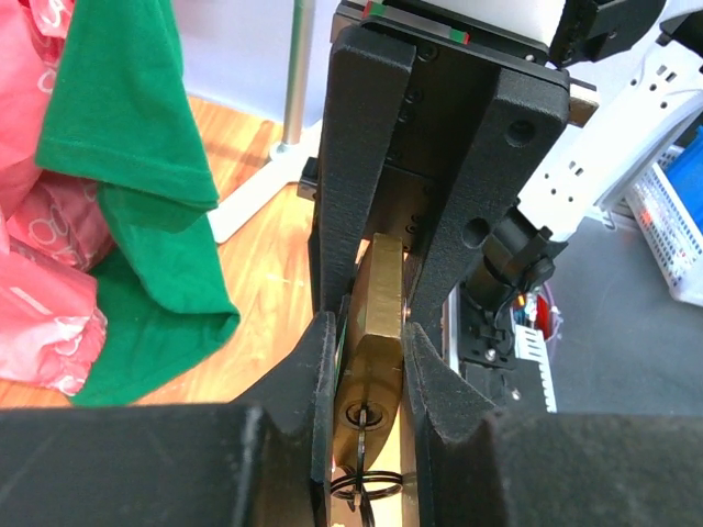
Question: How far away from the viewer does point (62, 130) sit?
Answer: The camera is 26.2 cm from point (62, 130).

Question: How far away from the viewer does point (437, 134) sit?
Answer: The camera is 14.2 cm from point (437, 134).

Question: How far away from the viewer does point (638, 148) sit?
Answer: The camera is 41.3 cm from point (638, 148).

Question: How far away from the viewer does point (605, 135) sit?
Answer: The camera is 42.5 cm from point (605, 135).

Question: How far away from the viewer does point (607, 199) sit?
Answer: The camera is 80.5 cm from point (607, 199).

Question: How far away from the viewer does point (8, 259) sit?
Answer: The camera is 27.7 cm from point (8, 259).

